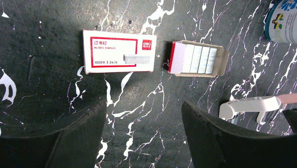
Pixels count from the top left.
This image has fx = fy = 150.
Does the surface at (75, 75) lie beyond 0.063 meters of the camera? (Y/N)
Y
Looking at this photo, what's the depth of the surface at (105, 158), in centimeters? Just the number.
19.1
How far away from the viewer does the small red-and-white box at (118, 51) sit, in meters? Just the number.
0.140
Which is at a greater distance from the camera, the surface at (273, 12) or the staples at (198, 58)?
surface at (273, 12)
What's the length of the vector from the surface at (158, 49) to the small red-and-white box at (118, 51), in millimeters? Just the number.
52
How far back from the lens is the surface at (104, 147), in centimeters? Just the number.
18.6
